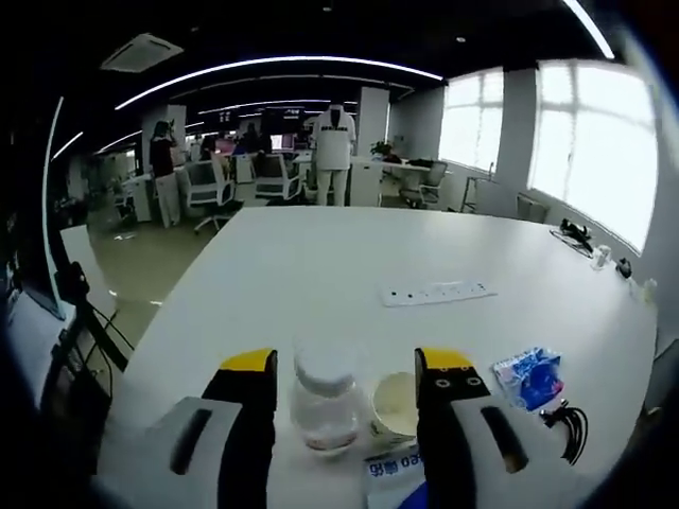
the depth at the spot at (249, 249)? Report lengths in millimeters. 558 millimeters
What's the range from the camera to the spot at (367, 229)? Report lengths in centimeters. 72.0 centimeters
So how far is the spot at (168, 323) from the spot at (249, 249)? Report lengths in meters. 0.304 meters
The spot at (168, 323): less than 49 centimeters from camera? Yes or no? Yes
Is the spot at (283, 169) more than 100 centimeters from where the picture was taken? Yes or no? Yes
